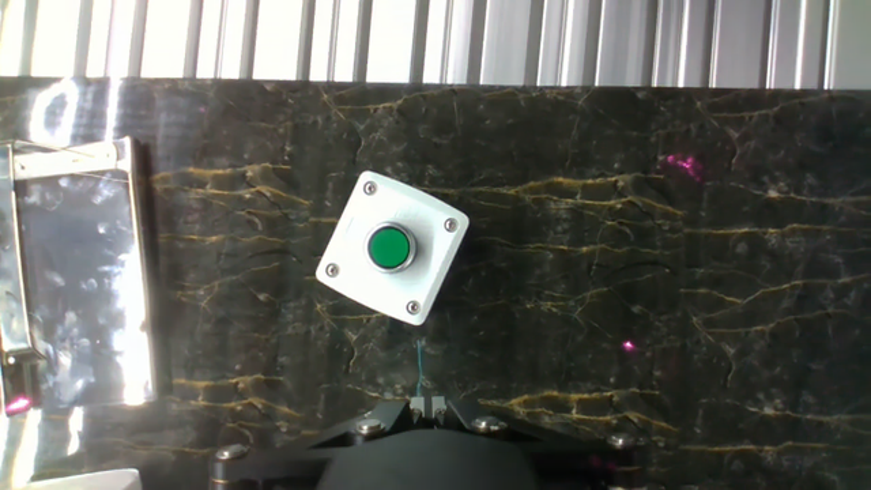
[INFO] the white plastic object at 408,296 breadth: 6.8 cm
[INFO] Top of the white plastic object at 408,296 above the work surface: 7.3 cm
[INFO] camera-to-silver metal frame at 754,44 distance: 42.3 cm
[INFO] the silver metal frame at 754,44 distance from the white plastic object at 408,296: 29.5 cm
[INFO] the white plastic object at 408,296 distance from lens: 35.2 cm
